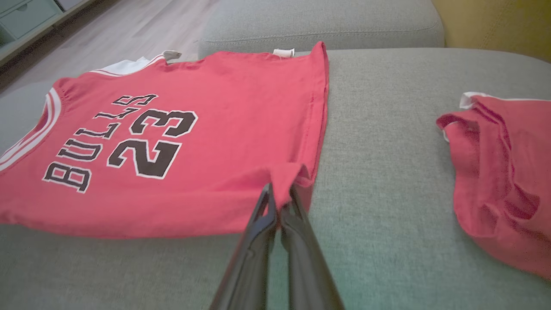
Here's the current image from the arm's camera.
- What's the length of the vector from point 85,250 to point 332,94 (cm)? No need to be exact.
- 29 cm.
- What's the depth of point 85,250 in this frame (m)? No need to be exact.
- 0.18 m.
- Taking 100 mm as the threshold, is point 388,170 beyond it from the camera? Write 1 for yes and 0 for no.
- 1
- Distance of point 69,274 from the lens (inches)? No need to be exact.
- 7 in.
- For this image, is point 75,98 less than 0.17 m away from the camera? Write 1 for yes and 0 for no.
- 0
